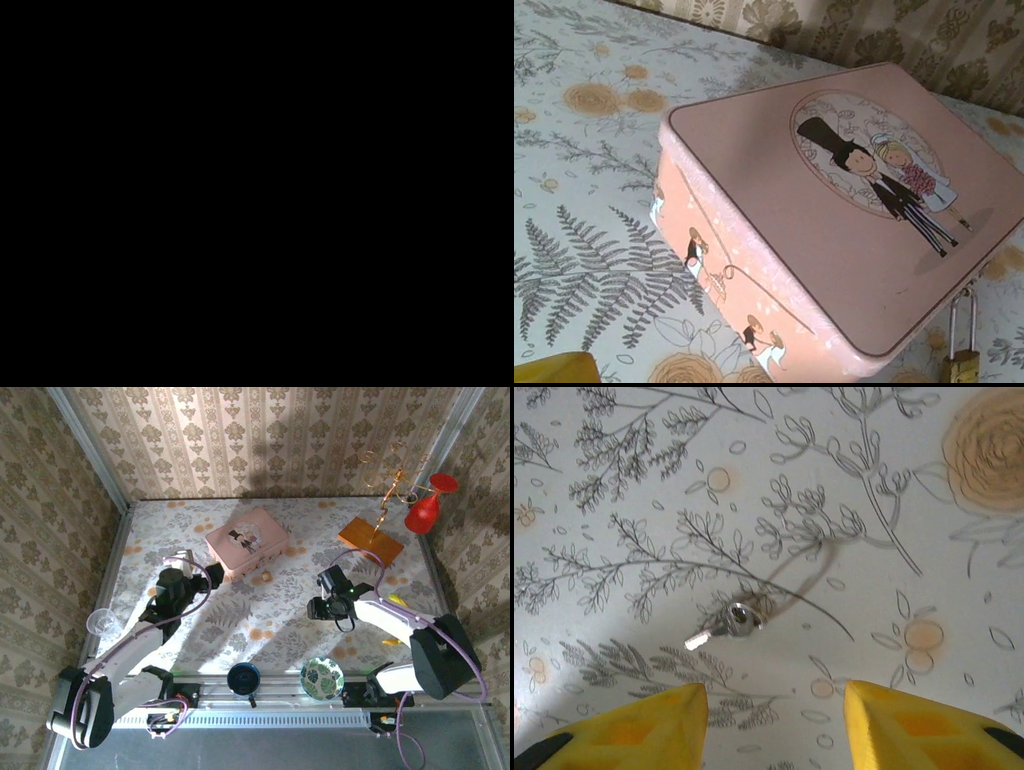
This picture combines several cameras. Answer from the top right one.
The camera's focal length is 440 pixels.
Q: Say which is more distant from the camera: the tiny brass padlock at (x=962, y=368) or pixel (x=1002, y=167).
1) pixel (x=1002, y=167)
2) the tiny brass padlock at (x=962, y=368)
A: 1
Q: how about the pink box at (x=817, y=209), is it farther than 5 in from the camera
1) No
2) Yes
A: 2
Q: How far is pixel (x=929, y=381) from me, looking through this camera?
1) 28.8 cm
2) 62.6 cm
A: 1
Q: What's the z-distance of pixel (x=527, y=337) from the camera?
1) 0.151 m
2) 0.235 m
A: 2
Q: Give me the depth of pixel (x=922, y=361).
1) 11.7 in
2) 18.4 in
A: 1
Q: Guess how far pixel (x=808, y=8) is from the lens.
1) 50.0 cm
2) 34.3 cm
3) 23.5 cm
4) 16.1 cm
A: 1
